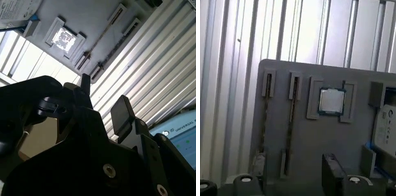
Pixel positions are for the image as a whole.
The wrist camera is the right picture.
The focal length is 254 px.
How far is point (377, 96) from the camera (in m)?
0.333
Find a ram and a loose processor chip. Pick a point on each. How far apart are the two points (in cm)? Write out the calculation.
Ram: at (290, 120), depth ≈ 35.3 cm
Loose processor chip: at (330, 100), depth ≈ 34.5 cm
Difference across the image ≈ 6.2 cm
Depth difference = 35.3 − 34.5 = 0.8 cm
Total distance = √(difference across the image² + depth difference²) = √(6.2² + 0.8²) = 6.3 cm
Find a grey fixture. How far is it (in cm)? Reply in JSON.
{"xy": [327, 147], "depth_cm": 36.2}
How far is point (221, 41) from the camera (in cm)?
35.4
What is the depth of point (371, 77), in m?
0.355
